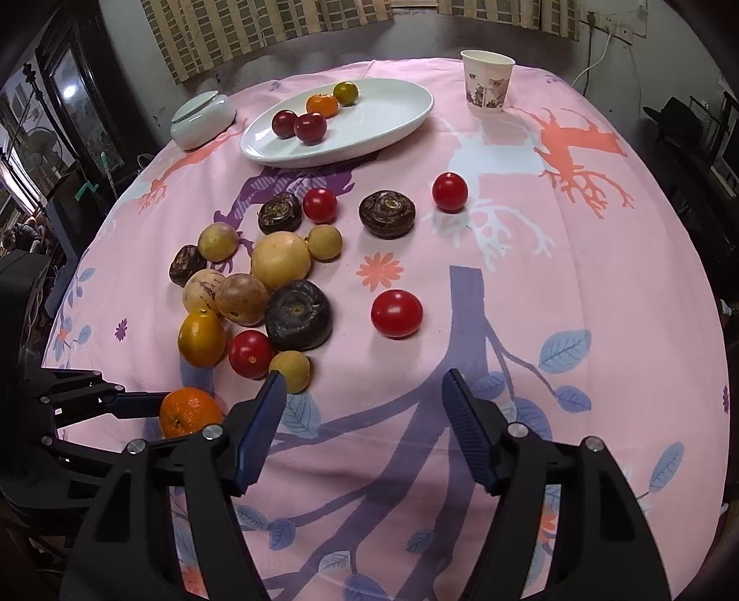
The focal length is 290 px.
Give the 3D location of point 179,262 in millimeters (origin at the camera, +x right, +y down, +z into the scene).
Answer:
(-181, -39, 232)

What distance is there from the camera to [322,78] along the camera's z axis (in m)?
0.45

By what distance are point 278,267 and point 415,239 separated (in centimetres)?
10.5

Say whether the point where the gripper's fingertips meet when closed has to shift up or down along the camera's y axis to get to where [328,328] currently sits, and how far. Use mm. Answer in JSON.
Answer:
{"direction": "up", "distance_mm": 19}

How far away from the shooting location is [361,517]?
127 millimetres

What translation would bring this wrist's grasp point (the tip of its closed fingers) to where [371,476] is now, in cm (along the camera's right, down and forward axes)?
(0.2, 6.2, 1.0)

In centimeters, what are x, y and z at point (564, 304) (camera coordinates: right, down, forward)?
(13.8, 0.2, 16.3)

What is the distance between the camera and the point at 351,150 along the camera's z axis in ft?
0.80

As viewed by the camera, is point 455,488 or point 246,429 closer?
point 246,429

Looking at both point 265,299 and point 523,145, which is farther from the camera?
point 523,145

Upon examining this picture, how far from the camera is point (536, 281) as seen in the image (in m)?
0.18

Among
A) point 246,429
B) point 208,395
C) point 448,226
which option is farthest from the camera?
point 448,226

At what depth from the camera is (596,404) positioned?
12.7cm

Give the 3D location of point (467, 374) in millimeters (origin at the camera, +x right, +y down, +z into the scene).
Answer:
(61, 43, 159)

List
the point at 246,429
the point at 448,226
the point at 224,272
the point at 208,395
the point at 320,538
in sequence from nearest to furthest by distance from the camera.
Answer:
1. the point at 246,429
2. the point at 320,538
3. the point at 208,395
4. the point at 448,226
5. the point at 224,272

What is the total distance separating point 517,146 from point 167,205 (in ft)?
1.52

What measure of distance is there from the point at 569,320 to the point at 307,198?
22.5 cm

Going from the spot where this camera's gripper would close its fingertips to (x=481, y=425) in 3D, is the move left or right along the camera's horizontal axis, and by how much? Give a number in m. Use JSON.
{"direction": "right", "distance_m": 0.035}

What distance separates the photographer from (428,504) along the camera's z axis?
4.92 inches

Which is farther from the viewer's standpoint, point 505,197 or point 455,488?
point 505,197

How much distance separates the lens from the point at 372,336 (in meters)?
0.18

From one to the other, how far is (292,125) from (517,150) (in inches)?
10.99

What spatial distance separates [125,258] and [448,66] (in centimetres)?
64.7

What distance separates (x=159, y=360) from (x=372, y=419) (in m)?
0.20

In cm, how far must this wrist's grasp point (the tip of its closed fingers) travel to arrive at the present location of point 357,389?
4.2

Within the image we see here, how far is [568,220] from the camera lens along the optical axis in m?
0.19

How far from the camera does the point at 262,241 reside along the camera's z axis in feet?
0.66
